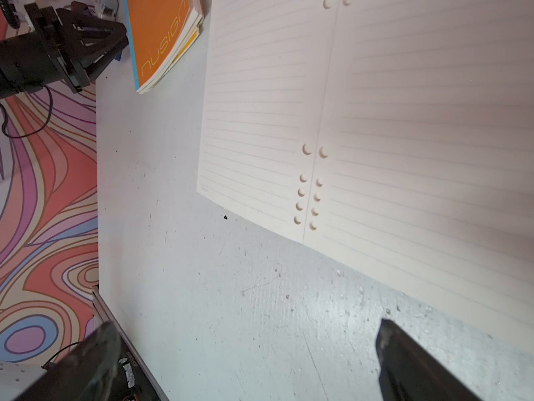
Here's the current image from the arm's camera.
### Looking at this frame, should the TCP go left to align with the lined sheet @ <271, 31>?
No

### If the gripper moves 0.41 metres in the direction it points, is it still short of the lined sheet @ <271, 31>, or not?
No

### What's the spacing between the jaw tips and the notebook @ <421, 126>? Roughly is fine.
Around 13 centimetres to the notebook @ <421, 126>.

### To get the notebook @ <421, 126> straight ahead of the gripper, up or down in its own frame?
For pointing at the notebook @ <421, 126>, the required vertical shift in the gripper frame is up.

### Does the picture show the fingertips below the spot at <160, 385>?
No.

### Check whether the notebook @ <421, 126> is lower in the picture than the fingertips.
No.

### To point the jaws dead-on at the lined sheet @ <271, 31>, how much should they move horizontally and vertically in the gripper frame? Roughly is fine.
The gripper should go 1 centimetre to the right and 9 centimetres up.

